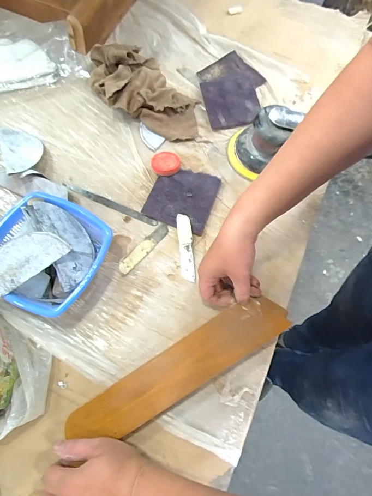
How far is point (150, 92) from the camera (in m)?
0.508
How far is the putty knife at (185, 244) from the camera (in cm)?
46.5
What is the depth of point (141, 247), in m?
0.461
